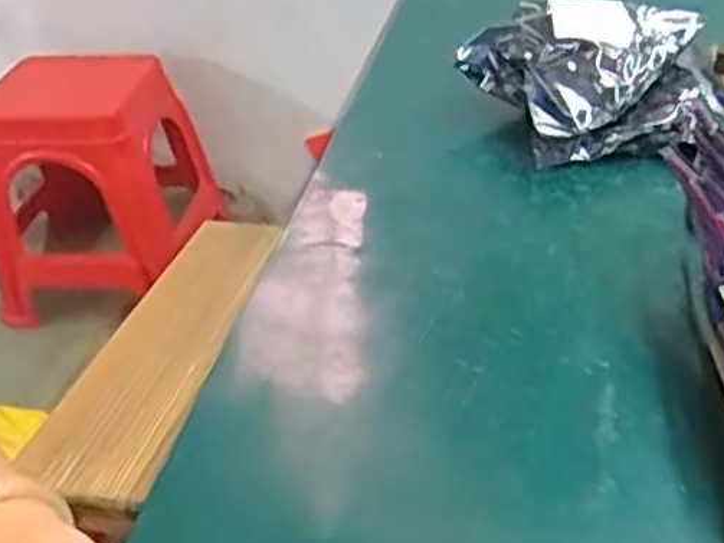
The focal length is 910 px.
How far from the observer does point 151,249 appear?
60.18 inches

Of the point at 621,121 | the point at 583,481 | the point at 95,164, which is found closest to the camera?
the point at 583,481

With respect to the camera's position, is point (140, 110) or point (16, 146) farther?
point (140, 110)

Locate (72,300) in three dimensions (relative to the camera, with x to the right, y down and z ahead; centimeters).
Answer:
(-47.1, 5.0, 157.0)

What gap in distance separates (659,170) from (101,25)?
134.2cm

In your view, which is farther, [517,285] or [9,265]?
[9,265]

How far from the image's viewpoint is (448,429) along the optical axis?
38.3 centimetres

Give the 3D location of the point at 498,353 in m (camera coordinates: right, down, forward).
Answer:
(0.064, 0.038, 0.416)

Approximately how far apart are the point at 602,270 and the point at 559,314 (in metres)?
0.05

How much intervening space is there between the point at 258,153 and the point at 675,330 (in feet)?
4.45

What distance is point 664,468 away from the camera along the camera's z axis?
35.6 cm

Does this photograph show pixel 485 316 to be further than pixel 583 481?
Yes

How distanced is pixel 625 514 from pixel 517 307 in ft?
0.44

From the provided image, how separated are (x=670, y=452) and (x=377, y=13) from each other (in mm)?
1245

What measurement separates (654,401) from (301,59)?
1.30m

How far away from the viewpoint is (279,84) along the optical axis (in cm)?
162.6

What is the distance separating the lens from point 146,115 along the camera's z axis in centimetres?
169.4

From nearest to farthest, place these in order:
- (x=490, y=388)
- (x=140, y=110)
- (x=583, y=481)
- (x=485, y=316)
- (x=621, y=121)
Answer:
(x=583, y=481) → (x=490, y=388) → (x=485, y=316) → (x=621, y=121) → (x=140, y=110)

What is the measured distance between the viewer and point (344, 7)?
1528 mm

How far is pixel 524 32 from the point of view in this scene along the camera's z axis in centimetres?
58.5

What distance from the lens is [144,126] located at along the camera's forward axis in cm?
170.3

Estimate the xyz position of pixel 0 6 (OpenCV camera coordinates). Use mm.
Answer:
(-621, -458, 1702)

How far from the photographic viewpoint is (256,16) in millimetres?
1590
